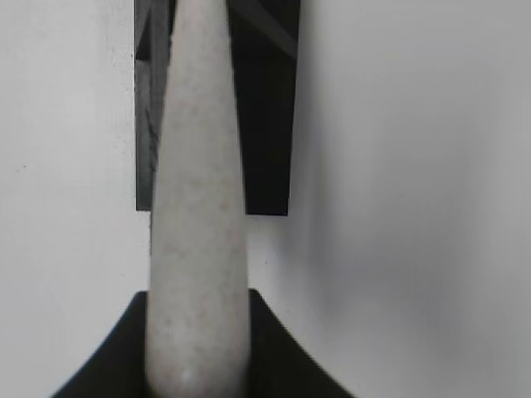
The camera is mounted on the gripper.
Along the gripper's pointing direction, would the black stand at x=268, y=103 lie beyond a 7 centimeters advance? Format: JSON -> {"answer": true}
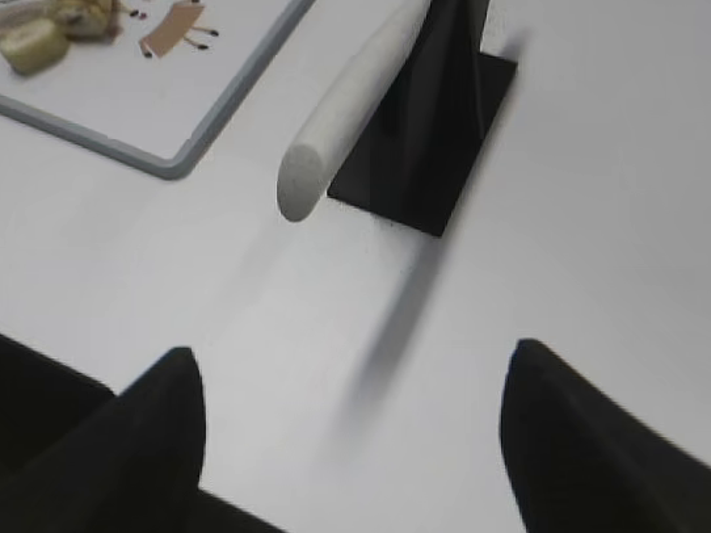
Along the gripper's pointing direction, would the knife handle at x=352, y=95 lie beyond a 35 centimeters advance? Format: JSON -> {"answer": false}
